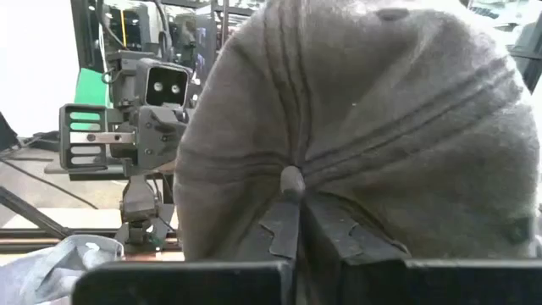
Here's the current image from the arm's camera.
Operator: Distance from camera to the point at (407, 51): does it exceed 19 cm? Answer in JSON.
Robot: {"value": false}
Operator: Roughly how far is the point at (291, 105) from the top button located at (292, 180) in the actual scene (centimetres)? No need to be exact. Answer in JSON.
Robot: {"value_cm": 3}
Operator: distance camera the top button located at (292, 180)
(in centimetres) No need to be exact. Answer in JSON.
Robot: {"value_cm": 10}
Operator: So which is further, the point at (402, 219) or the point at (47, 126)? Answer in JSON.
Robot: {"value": "point at (47, 126)"}
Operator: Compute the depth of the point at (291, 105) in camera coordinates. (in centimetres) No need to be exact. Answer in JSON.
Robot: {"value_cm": 10}
